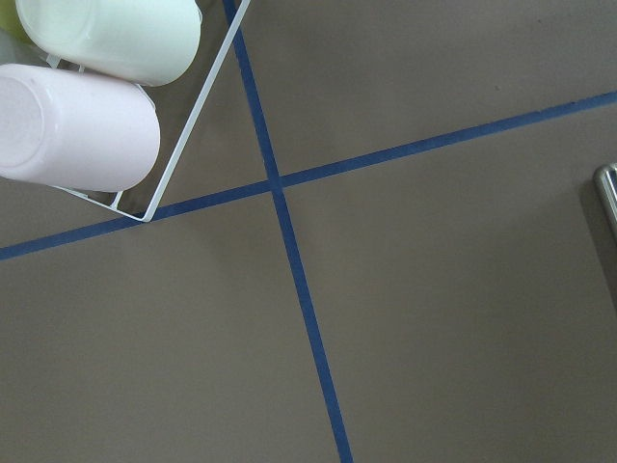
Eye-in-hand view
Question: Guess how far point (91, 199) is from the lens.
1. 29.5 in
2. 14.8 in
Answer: 2.

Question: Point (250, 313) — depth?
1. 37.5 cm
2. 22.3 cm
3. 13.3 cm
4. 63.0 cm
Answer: 1.

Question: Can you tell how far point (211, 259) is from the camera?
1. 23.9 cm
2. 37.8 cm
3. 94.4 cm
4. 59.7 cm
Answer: 2.

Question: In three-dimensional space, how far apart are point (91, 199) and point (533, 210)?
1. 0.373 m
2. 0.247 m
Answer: 1.

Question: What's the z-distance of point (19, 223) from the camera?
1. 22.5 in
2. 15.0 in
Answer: 2.

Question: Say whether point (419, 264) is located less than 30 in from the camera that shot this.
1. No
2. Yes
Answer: 2.

